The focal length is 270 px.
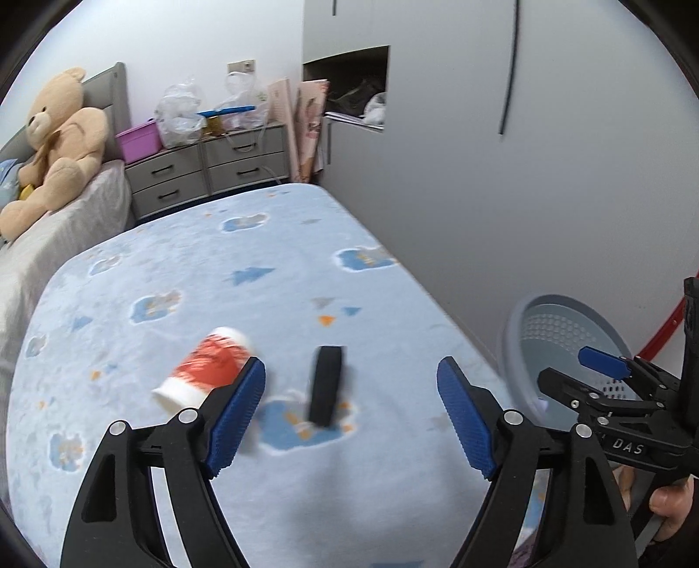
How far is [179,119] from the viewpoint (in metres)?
0.90

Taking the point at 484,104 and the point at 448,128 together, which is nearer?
the point at 484,104

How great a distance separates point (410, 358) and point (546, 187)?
48.8 centimetres

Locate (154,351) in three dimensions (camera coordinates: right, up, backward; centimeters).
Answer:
(-21.9, -5.9, -23.7)

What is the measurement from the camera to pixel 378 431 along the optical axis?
0.658 ft

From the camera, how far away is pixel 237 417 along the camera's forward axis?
8.3 centimetres

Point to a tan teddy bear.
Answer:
(57, 144)

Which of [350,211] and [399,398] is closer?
[399,398]

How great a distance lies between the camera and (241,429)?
3.32 inches

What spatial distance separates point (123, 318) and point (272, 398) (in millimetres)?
248

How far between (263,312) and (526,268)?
577 millimetres

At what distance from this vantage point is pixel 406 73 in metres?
0.63

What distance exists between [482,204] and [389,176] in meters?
0.44

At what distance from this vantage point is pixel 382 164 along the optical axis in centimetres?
94.4

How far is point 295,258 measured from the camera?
35.7 cm

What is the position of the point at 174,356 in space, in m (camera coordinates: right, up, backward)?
(-0.186, -0.062, -0.236)

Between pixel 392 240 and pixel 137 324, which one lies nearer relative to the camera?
pixel 137 324

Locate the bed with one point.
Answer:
[271, 280]

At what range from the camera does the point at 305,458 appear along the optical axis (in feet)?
0.59
